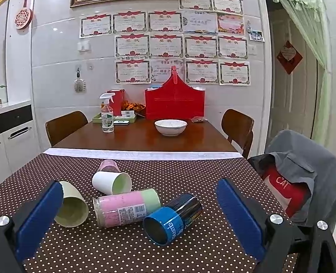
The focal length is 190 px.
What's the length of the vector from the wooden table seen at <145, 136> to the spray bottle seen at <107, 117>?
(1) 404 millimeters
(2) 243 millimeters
(2)
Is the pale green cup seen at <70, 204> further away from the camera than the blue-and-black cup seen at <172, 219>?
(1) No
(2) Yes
(2)
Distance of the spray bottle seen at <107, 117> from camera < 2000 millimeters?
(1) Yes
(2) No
(1)
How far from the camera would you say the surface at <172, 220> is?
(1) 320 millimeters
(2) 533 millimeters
(1)
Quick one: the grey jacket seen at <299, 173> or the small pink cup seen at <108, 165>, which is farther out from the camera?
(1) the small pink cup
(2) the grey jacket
(2)
